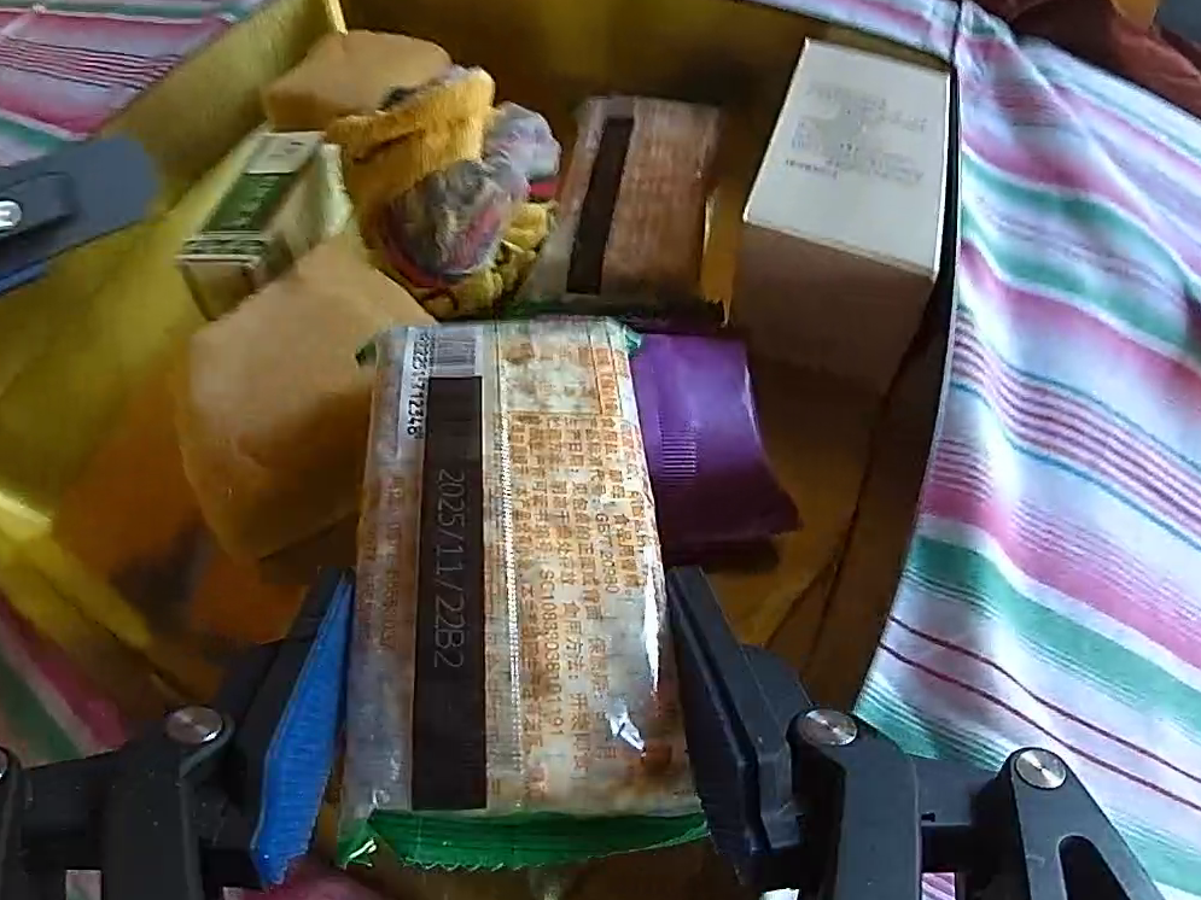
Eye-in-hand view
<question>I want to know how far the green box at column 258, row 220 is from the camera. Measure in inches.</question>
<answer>8.5 in.</answer>
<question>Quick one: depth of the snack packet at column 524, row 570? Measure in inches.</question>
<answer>4.3 in.</answer>
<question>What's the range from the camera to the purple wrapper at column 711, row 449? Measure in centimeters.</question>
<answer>15.6 cm.</answer>
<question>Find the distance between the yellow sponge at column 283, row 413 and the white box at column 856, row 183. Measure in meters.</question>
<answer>0.152 m.</answer>
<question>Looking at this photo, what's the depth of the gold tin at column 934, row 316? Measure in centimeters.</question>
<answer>15.6 cm.</answer>
